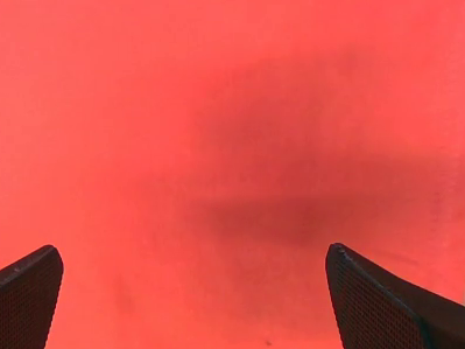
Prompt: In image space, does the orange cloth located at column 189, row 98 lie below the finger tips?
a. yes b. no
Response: b

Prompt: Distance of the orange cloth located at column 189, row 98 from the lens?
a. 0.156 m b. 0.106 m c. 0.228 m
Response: c

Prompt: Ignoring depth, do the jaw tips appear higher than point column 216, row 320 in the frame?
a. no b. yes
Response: b

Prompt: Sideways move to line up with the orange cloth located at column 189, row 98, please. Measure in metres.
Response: Left: 0.003 m.

